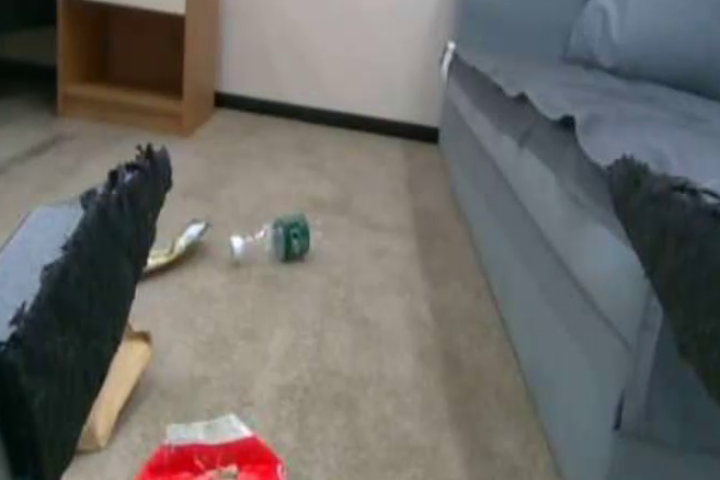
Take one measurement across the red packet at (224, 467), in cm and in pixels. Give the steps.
Real span ≈ 14.4 cm
Edges: (135, 478), (280, 461)
Span in pixels = √((280 - 135)² + (478 - 461)²) = 146 px
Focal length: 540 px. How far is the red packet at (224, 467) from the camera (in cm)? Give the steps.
Distance = focal length × real span / span in pixels = 540 × 14.4 / 146 = 53.3 cm
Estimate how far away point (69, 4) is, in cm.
160.8
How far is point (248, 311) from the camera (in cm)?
87.6
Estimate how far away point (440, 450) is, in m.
0.675
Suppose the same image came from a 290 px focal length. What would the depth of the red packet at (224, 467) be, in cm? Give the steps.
Distance = focal length × real span / span in pixels = 290 × 14.4 / 146 = 28.6 cm
